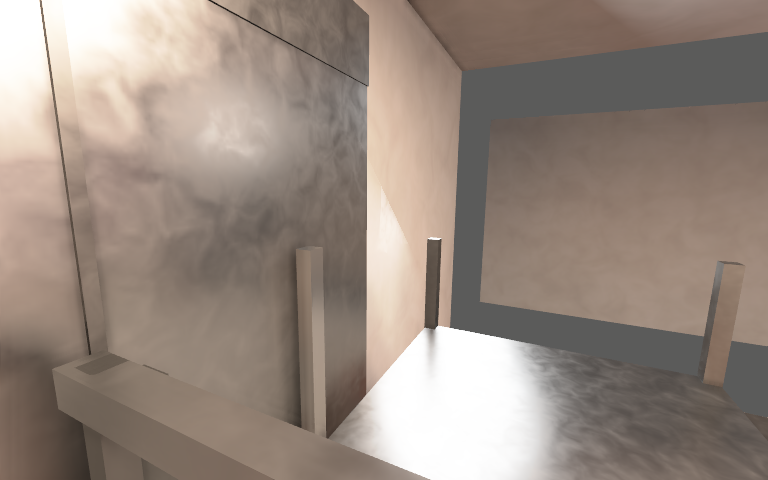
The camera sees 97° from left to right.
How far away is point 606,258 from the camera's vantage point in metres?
4.798

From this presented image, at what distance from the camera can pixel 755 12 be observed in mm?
1877

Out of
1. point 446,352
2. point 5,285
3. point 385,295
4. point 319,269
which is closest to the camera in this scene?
point 5,285

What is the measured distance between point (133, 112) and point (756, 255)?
608.3cm

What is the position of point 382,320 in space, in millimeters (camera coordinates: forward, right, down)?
(1842, -8, 435)

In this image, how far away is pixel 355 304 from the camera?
93.6 cm

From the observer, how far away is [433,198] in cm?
248.5

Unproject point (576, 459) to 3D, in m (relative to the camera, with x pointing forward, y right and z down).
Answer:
(0.718, 0.406, 0.463)

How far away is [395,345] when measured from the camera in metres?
2.043

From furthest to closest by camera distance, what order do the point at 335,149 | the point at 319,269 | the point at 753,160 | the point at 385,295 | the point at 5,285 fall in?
the point at 753,160 > the point at 385,295 > the point at 335,149 > the point at 319,269 > the point at 5,285

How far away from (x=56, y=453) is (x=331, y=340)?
20.66 inches

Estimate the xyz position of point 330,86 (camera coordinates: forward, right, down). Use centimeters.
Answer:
(75.2, -11.8, -33.9)

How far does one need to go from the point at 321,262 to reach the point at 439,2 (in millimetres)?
1774

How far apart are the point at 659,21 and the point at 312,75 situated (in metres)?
2.379

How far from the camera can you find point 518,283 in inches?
211.04

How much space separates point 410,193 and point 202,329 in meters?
1.662

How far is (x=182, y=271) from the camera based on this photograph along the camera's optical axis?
47.7cm

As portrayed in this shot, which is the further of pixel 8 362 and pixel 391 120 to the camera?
pixel 391 120

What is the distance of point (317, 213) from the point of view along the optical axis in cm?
74.7

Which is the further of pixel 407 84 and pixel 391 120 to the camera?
pixel 407 84

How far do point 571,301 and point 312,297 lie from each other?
5346 millimetres

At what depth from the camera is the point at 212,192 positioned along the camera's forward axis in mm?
510
